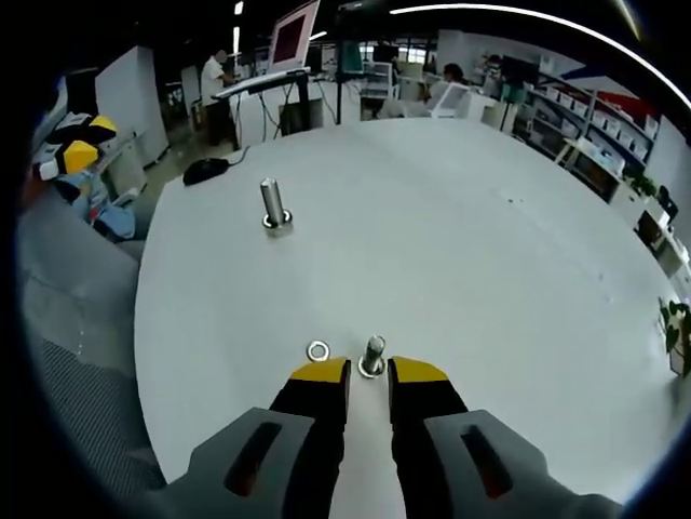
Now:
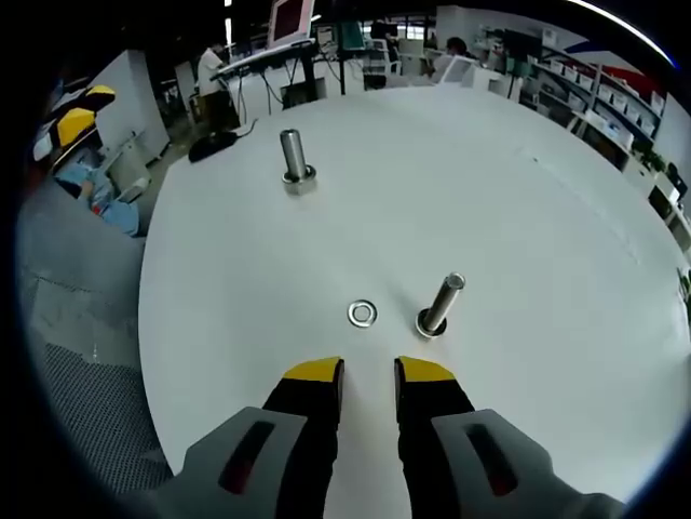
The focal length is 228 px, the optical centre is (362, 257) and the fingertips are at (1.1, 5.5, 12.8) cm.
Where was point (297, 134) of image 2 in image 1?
[276, 185]
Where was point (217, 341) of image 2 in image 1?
[204, 361]
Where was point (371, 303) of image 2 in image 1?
[326, 343]
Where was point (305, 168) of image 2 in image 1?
[282, 215]
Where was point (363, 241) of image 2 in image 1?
[326, 288]
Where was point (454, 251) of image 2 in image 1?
[419, 295]
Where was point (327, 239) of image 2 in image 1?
[296, 284]
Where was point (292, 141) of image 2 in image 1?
[271, 191]
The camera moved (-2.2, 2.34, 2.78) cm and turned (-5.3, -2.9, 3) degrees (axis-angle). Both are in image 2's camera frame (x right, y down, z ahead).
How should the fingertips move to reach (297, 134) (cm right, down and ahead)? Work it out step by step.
In image 1: (276, 185)
Lens distortion: too large to triangulate
Depth ≈ 18.6 cm
Right of the camera ≈ -6.1 cm
Down from the camera ≈ -11.5 cm
From the fingertips = (right, down, depth) - fingertips = (-6.1, -11.5, 18.6) - (1.1, 5.5, 12.8) = (-7.2, -17.0, 5.8) cm
Between the fingers? no
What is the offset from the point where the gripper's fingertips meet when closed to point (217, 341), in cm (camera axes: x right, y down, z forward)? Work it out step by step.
In image 1: (204, 361)
Lens distortion: too large to triangulate
Depth ≈ 13.4 cm
Right of the camera ≈ -10.6 cm
Down from the camera ≈ 6.1 cm
From the fingertips = (right, down, depth) - fingertips = (-10.6, 6.1, 13.4) - (1.1, 5.5, 12.8) = (-11.7, 0.6, 0.6) cm
Between the fingers? no
